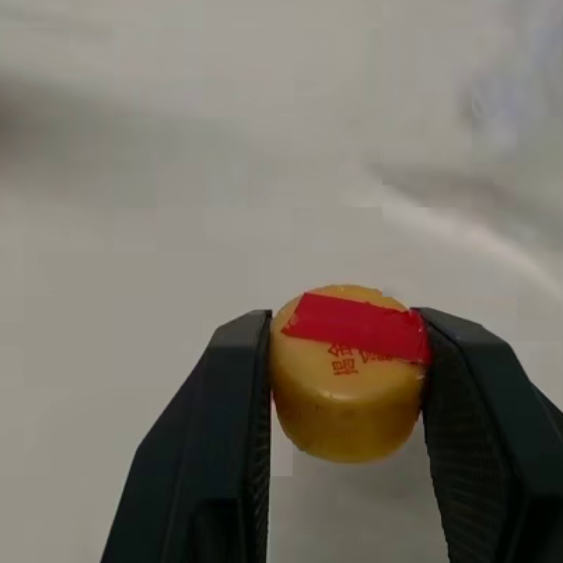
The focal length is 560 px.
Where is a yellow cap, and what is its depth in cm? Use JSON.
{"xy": [346, 404], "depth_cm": 7.9}
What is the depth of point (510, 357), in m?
0.076
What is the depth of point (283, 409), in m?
0.087
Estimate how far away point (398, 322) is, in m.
0.089
